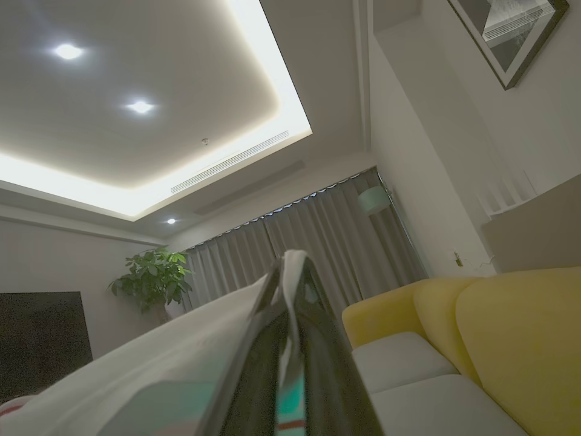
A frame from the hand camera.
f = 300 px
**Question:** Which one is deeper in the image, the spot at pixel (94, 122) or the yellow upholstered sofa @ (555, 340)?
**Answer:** The spot at pixel (94, 122).

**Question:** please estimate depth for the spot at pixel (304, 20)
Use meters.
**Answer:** Around 1.895 meters.

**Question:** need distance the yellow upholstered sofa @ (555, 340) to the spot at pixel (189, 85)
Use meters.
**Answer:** Around 2.439 meters.

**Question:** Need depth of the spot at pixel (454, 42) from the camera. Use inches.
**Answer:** Around 60.7 inches.

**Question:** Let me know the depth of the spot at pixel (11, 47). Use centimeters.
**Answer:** Around 163.2 centimeters.

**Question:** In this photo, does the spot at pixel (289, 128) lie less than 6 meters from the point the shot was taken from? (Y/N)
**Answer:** Y.

